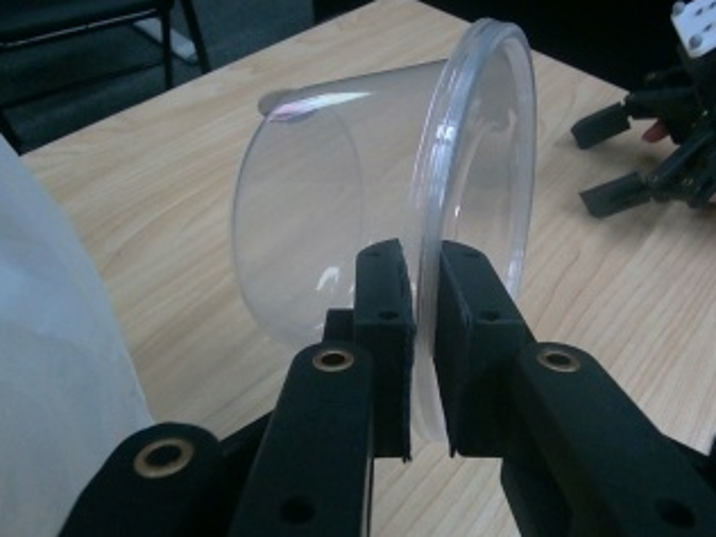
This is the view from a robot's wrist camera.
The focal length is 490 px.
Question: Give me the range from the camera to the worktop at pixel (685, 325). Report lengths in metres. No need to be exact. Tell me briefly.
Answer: About 0.29 m from the camera.

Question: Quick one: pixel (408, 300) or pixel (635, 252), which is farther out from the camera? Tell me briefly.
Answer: I think pixel (635, 252).

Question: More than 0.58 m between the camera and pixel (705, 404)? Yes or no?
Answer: No.

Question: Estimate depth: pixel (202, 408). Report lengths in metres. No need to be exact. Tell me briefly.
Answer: Pixel (202, 408) sits about 0.25 m away.

